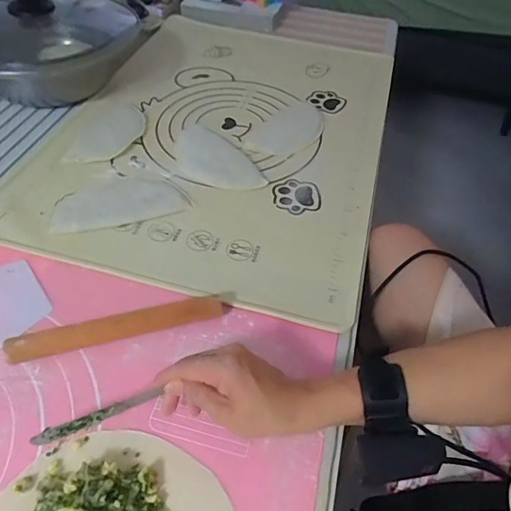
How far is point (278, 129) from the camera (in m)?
0.71
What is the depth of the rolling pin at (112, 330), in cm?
44.4
